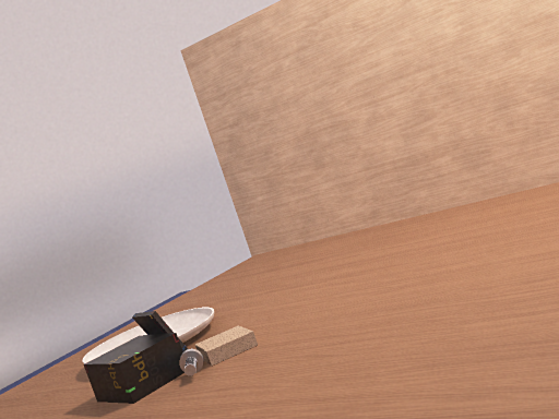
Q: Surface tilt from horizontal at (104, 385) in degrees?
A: approx. 90 degrees
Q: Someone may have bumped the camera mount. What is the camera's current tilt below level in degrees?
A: approx. 4 degrees
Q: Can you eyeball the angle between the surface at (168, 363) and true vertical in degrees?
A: approx. 0 degrees
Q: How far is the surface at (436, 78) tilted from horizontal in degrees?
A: approx. 90 degrees
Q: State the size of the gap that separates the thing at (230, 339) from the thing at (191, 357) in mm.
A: approx. 5 millimetres
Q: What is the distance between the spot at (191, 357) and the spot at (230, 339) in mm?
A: approx. 57 millimetres
